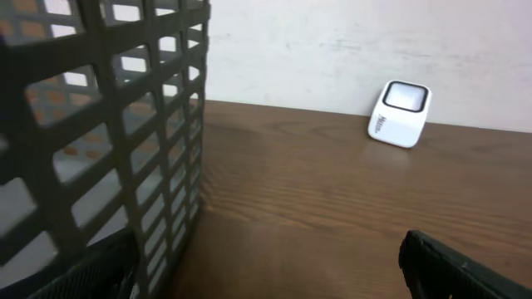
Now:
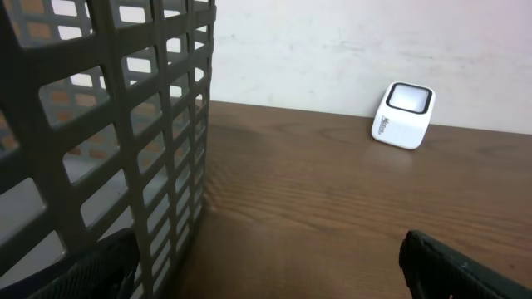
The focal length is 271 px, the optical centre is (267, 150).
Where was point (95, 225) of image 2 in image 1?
[87, 225]
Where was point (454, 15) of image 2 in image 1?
[450, 13]
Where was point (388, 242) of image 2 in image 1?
[385, 241]
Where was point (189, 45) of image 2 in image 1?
[182, 43]
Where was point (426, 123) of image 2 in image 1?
[423, 121]
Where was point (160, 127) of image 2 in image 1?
[154, 126]
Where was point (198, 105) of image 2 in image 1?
[193, 104]
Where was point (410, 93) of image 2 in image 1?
[406, 91]
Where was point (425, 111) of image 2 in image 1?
[421, 110]
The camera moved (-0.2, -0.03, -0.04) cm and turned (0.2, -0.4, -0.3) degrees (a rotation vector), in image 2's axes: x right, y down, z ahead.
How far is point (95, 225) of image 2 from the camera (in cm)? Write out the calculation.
Same point in image 1: (87, 225)
Lens distortion: small
Without the rotation = (87, 225) rotated by (-0.2, 0.4, 0.3) degrees = (89, 225)
Parallax in x = 89 − 95 = -6 px, too small to triangulate
Depth by eye ≈ 10.9 cm
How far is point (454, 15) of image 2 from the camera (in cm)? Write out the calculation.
Same point in image 1: (450, 13)
Lens distortion: small
Without the rotation = (450, 13) rotated by (-0.2, 0.4, 0.3) degrees = (453, 15)
Parallax in x = 453 − 454 = -1 px, too small to triangulate
Depth by eye ≈ 48.1 cm
